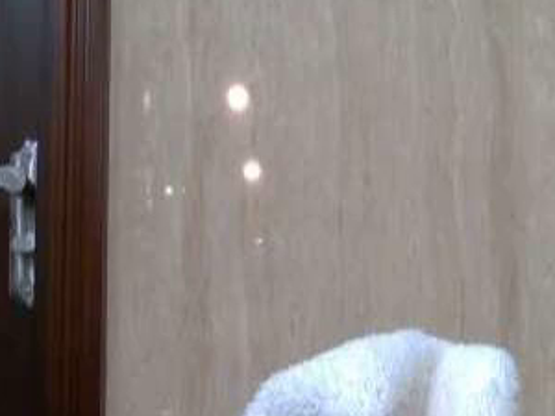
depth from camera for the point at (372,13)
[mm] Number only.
660

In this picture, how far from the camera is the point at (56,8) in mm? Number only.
659

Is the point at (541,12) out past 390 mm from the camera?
yes

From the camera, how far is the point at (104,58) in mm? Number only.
649

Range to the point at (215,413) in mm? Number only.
582

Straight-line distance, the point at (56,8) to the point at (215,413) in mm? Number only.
355

